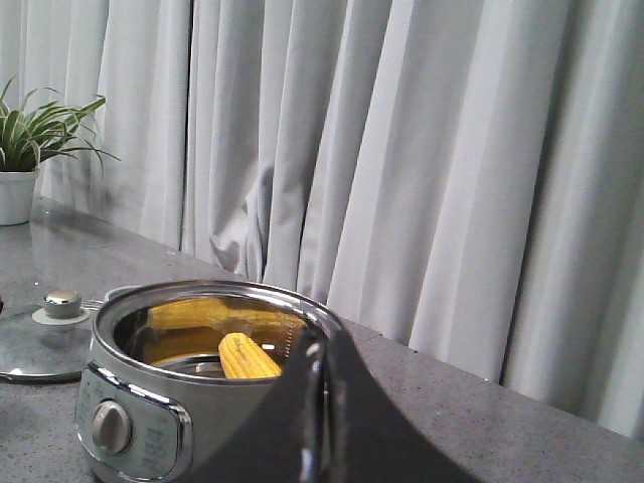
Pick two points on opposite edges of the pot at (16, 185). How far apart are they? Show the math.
Real size ≈ 12.5 cm
Edge pixels: (19, 172), (19, 223)
Size in the image = 223 - 172 = 51 px
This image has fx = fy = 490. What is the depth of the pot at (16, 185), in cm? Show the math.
Depth = focal length * real size / size in the image = 490 * 12.5 / 51 = 120.1 cm
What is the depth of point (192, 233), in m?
1.136
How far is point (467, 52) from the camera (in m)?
0.737
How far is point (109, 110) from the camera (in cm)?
127.3
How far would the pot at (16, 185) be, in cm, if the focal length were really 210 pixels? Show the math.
Depth = focal length * real size / size in the image = 210 * 12.5 / 51 = 51.5 cm
